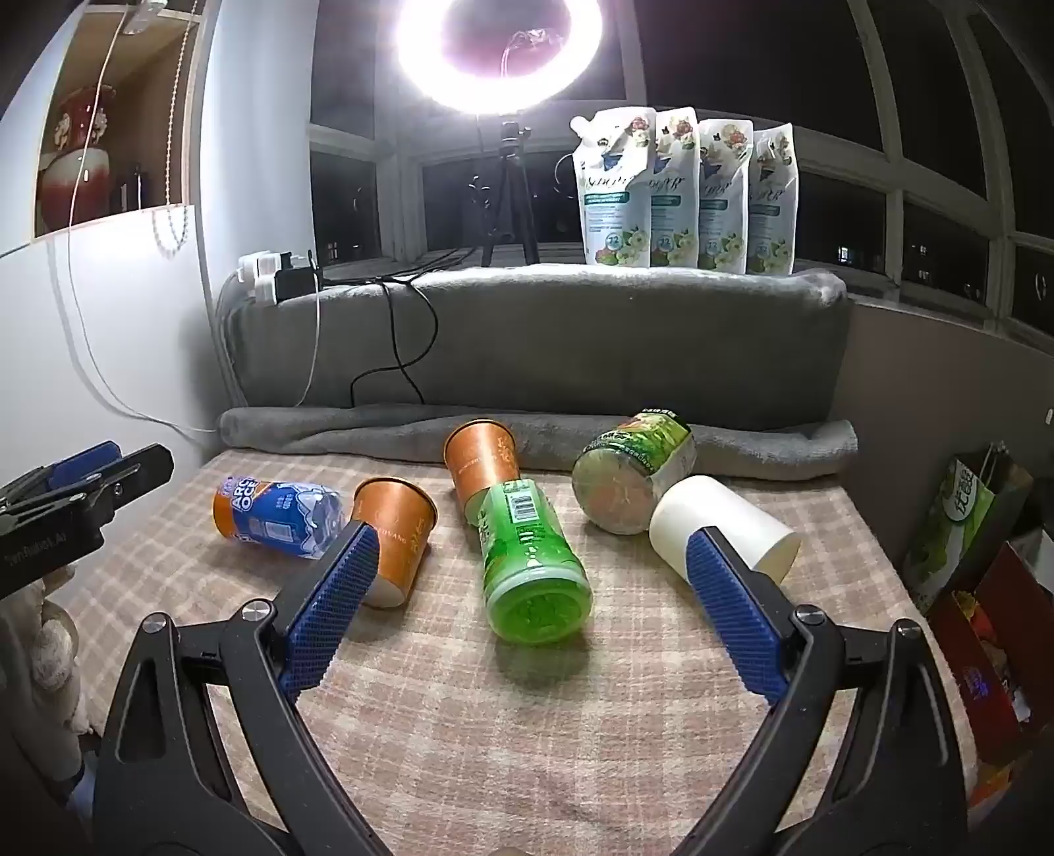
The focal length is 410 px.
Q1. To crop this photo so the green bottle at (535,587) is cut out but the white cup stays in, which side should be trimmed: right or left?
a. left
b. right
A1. a

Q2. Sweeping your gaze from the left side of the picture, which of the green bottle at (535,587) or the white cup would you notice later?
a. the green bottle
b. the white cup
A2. b

